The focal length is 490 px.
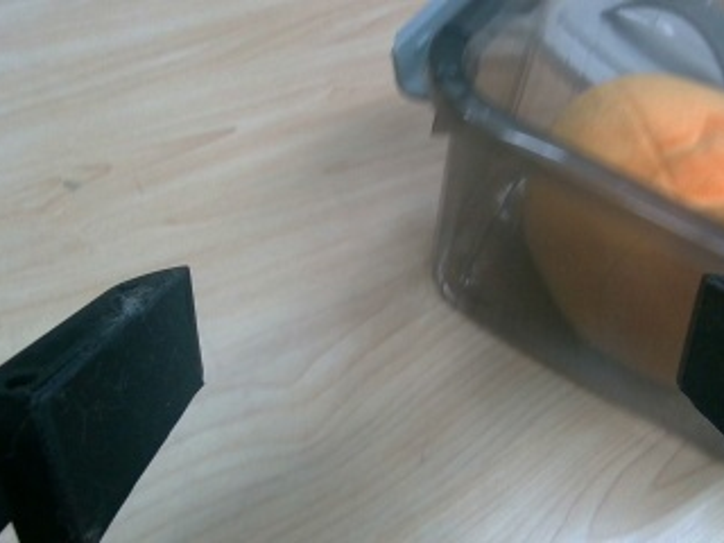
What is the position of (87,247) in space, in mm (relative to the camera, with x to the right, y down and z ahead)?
(-138, -12, 256)

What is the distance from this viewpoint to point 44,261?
251 mm

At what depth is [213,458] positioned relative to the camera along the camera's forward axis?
0.678 feet

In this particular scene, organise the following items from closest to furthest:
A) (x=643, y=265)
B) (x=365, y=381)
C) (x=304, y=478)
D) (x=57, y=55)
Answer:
1. (x=643, y=265)
2. (x=304, y=478)
3. (x=365, y=381)
4. (x=57, y=55)

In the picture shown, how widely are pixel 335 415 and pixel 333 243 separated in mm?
91

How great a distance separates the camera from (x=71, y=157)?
0.935 feet

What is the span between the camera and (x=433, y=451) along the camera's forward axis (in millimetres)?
211

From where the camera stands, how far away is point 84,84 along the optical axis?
0.315 m

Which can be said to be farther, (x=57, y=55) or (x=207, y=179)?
(x=57, y=55)

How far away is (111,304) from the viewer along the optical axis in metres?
0.074

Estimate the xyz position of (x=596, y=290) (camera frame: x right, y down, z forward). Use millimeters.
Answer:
(89, 7, 180)

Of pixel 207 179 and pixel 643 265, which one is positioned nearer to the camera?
pixel 643 265

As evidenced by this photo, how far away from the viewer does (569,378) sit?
0.755ft

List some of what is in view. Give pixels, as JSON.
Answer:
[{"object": "container", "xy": [503, 216]}]

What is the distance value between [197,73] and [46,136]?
96 mm

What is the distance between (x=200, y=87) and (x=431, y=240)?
0.593 feet

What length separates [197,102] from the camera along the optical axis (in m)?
0.312
